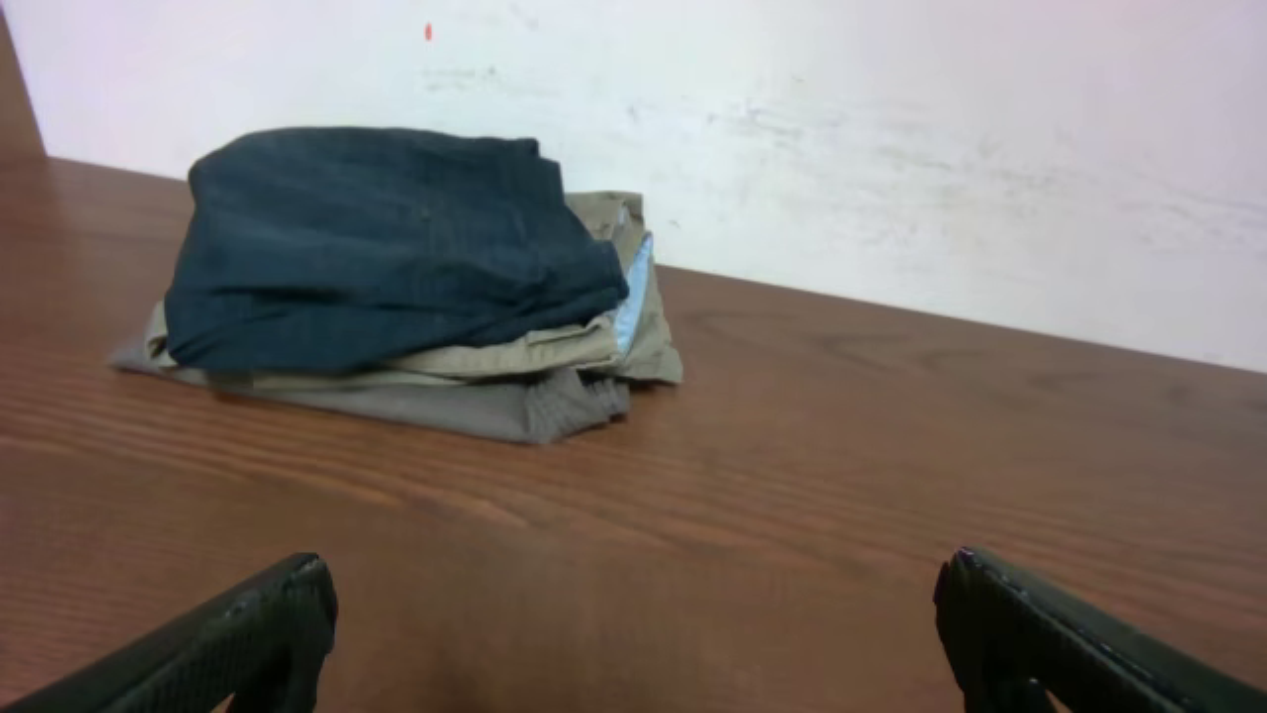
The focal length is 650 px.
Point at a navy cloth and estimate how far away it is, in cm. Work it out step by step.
Pixel: (389, 244)
Edges: (183, 250), (614, 250)
Span in the image = 614 − 183 = 431 px
Physical span ≈ 24.3 cm
Depth = focal length × physical span ÷ span in the image = 650 × 24.3 ÷ 431 = 36.6 cm
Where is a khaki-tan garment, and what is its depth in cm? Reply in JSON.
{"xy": [579, 345], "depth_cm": 37.0}
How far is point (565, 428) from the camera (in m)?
0.372
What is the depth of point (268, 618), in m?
0.079
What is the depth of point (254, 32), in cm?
52.6
